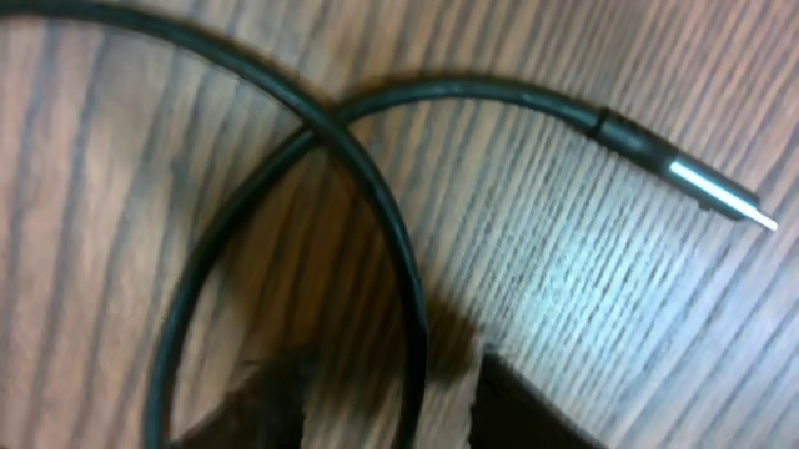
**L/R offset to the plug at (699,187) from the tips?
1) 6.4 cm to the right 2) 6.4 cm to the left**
1

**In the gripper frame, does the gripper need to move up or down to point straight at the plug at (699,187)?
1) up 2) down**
1

